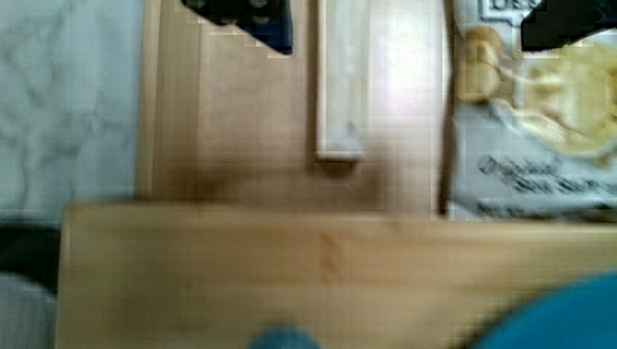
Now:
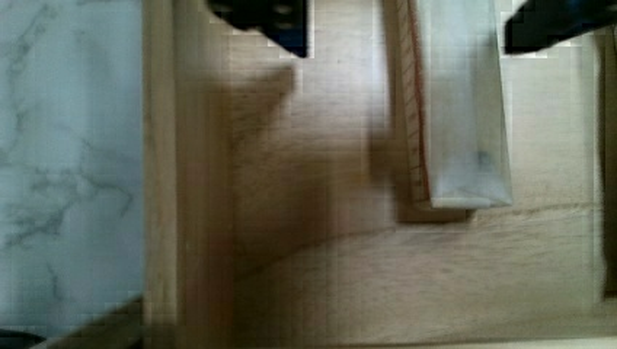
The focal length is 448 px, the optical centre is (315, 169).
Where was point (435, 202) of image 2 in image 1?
[321, 154]
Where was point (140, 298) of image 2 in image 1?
[131, 192]
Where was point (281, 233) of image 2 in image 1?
[226, 166]
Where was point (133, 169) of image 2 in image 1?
[131, 115]
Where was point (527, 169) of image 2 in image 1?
[393, 138]
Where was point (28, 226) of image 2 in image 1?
[57, 148]
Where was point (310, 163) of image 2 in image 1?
[250, 122]
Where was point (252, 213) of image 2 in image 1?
[208, 151]
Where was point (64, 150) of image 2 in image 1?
[85, 98]
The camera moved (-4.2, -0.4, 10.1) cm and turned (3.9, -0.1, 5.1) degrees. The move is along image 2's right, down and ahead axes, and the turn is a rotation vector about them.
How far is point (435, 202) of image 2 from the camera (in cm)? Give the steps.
Match in image 1: (321, 154)
Lens distortion: small
Without the rotation = (321, 154) rotated by (-3.9, 0.1, -5.1) degrees = (322, 184)
Parallax in x = 322 - 435 = -113 px
Pixels from centre = 322 - 315 = 7 px
Depth = (focal length × move right - pixels from centre × move ahead) / parallax = (448 × (-4.2) - 7 × 10.1) / (-113) = (-1881.6 - 70.7) / (-113) = -1952.3 / (-113) = 17.3 cm
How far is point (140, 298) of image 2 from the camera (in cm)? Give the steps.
Match in image 1: (131, 192)
Lens distortion: small
Without the rotation = (131, 192) rotated by (-3.9, 0.1, -5.1) degrees = (135, 239)
Parallax in y = 239 - 298 = -59 px
Pixels from centre = 239 - 169 = 70 px
Depth = (focal length × move down - pixels from centre × move ahead) / parallax = (448 × (-0.4) - 70 × 10.1) / (-59) = (-179.2 - 707) / (-59) = -886.2 / (-59) = 15.0 cm
